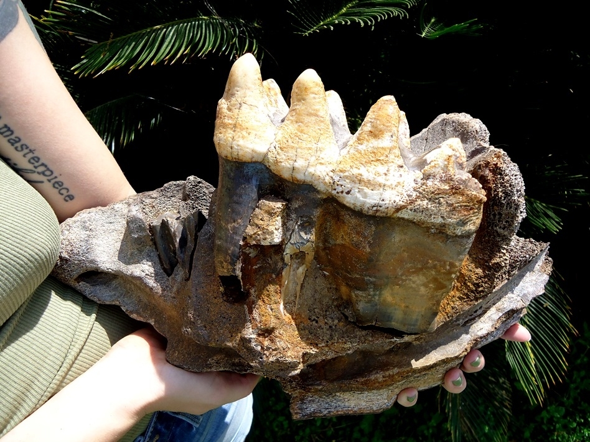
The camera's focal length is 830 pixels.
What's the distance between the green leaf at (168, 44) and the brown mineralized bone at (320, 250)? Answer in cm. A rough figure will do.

37 cm.

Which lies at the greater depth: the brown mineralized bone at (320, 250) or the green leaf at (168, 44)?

The green leaf.

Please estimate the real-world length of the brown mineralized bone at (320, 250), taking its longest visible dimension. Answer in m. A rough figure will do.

0.33 m.

